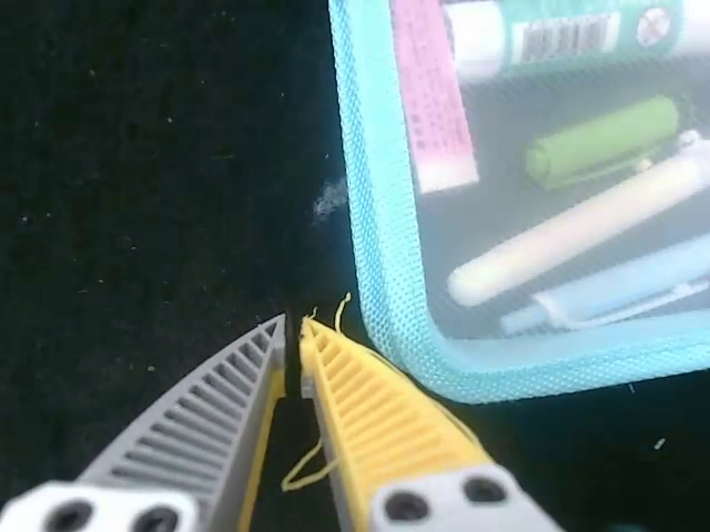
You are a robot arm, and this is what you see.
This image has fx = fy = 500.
(1) Determine the physical width of the green marker at pixel 601,140. [cm]
Solution: 1.6 cm
(2) From end to end, how long is the green marker at pixel 601,140? [cm]
Solution: 4.9 cm
(3) Depth estimate for the green marker at pixel 601,140, please. [cm]
Solution: 14.4 cm
